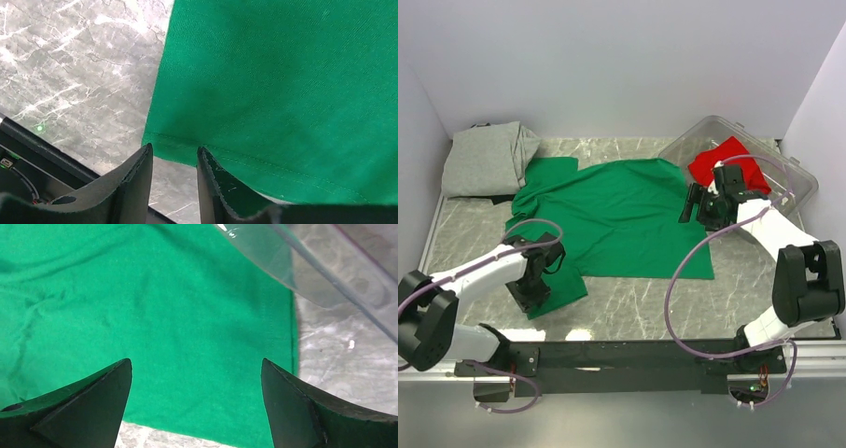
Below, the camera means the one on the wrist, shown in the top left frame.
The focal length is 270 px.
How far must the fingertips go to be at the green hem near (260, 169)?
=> 5.3cm.
